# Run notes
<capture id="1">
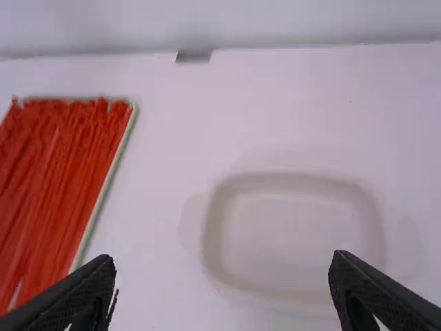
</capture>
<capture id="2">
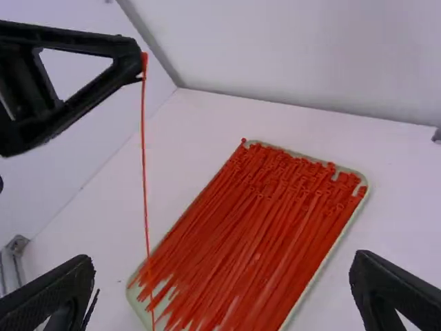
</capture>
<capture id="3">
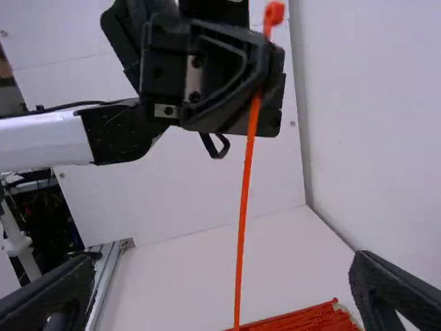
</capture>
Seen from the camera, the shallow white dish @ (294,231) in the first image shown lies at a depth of 31.1 cm.
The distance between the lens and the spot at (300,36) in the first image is 45.1 cm.
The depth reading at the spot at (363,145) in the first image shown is 34.6 cm.
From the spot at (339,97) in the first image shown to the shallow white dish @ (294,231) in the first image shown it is 20.9 cm.
